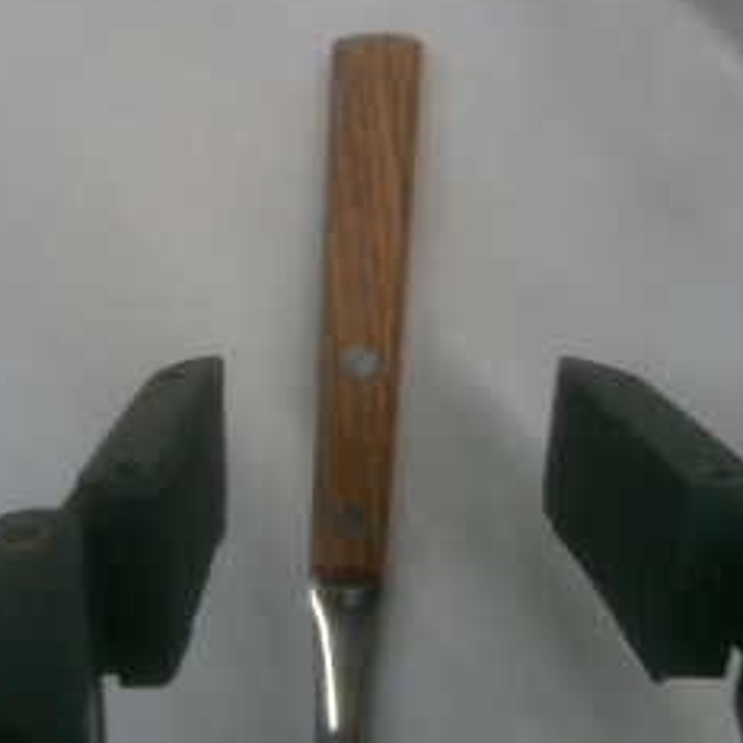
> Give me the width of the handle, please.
14 millimetres.
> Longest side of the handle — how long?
96 millimetres.
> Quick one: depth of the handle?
122 millimetres.
